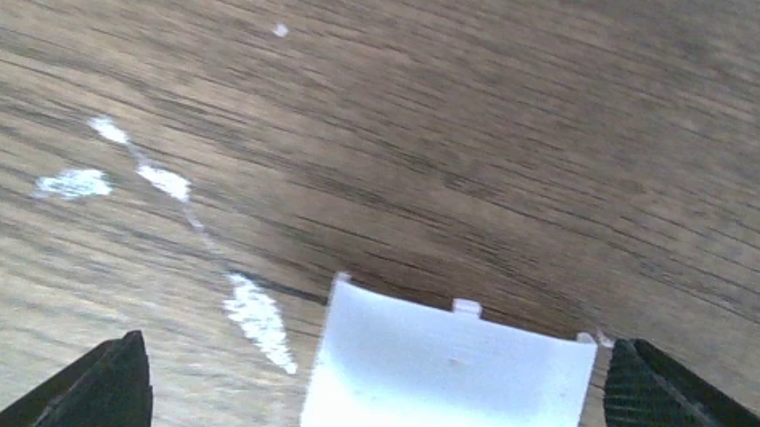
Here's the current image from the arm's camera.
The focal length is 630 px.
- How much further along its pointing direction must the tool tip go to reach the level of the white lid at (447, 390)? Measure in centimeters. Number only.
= 1.9
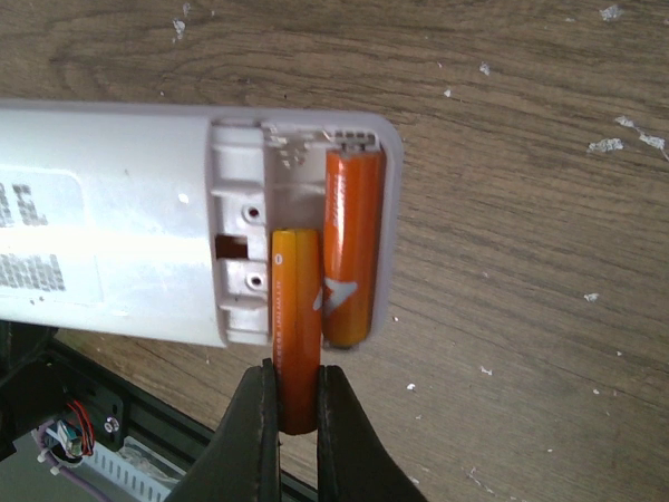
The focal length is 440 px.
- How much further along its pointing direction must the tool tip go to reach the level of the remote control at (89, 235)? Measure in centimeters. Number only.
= 1.0
